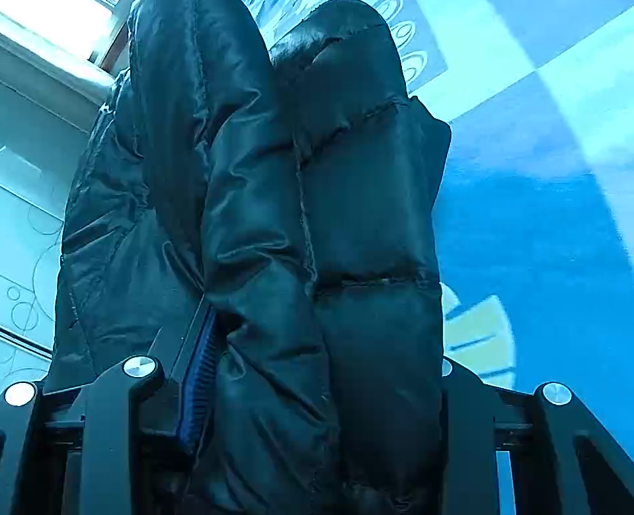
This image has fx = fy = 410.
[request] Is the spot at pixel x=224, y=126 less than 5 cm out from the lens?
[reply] no
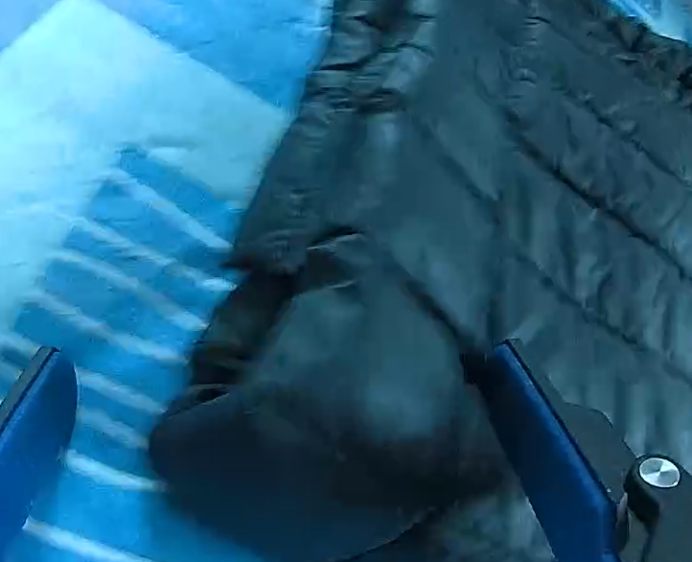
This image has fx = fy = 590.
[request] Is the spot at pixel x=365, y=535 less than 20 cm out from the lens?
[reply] yes
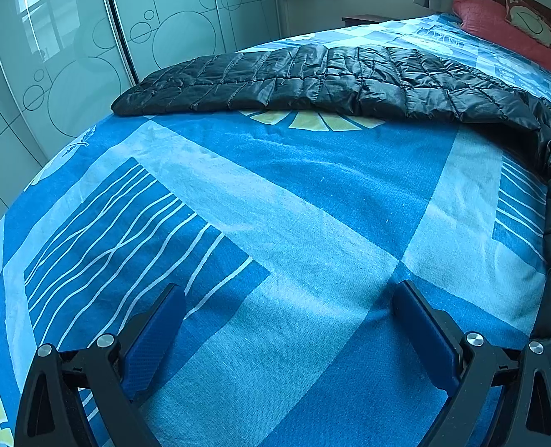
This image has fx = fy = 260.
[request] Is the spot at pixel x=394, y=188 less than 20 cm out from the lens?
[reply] yes
